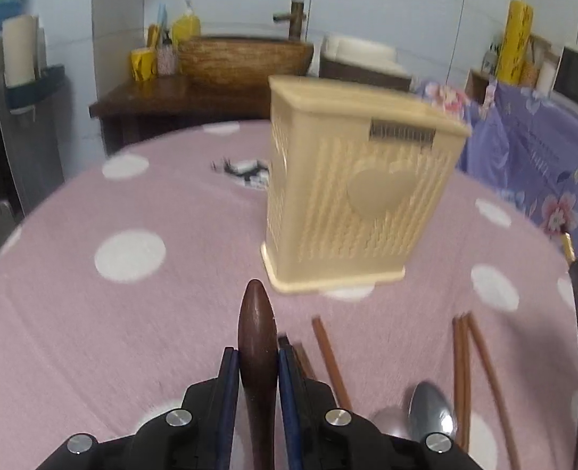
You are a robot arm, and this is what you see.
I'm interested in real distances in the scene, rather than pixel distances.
Going straight from pixel (19,422) to pixel (124,267) covers 16.4 cm.
Seen from the camera, pixel (178,119) lies at a depth of 83.7 cm.
The distance from the camera to pixel (128,43) is 84.3 cm.
The estimated depth of pixel (236,357) from the camera is 11.0 cm.
The distance between the camera and pixel (124,267) comes out to 26.4 cm.
When pixel (2,119) and pixel (404,125) are compared by camera distance, the farther is pixel (2,119).
Seen from the camera, pixel (19,422) lies at a depth of 13.4 cm.
